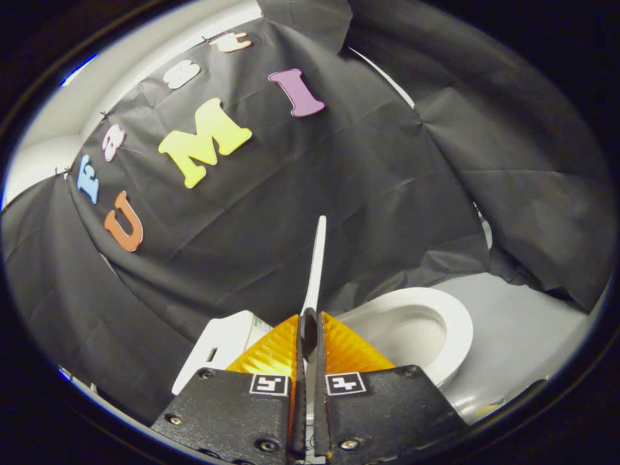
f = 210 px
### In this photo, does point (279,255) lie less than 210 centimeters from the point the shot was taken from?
yep

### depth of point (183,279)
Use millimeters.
It's about 984 millimeters away.

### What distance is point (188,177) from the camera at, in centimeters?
Roughly 80.2 centimeters from the viewpoint.

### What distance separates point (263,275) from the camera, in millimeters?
The camera is 1040 millimeters from point (263,275).

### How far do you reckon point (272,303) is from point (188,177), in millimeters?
Estimated: 882 millimeters.

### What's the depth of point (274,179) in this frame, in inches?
Somewhere near 34.2 inches.

